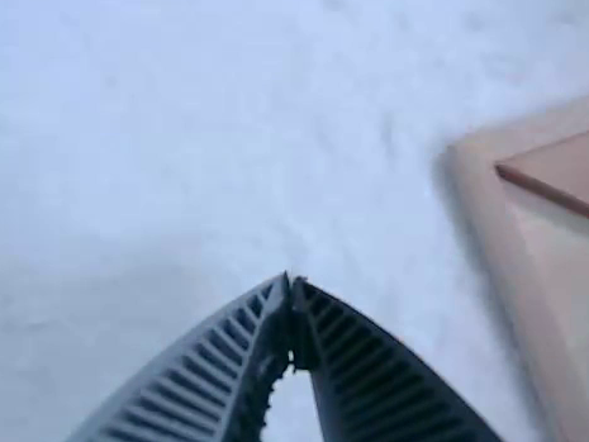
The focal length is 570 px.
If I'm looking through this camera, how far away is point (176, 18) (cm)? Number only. 18.0
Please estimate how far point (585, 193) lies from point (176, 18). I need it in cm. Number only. 13.4
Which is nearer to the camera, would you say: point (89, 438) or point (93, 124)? point (89, 438)
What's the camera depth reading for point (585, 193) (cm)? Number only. 15.9
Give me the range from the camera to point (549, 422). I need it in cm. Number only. 15.4
